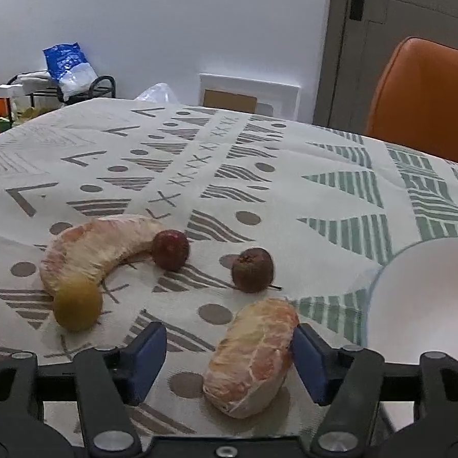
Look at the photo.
Judged by distance to the camera, the short peeled pomelo segment at (251, 358) versus the dark red fruit at (170, 249) is closer.
The horizontal direction the short peeled pomelo segment at (251, 358) must move in the image to reach the long curved pomelo segment at (96, 253) is left.
the short peeled pomelo segment at (251, 358) is the destination; in depth from the camera, the long curved pomelo segment at (96, 253) goes closer
Vertical direction in the photo, the short peeled pomelo segment at (251, 358) to the dark red fruit at (170, 249): up.
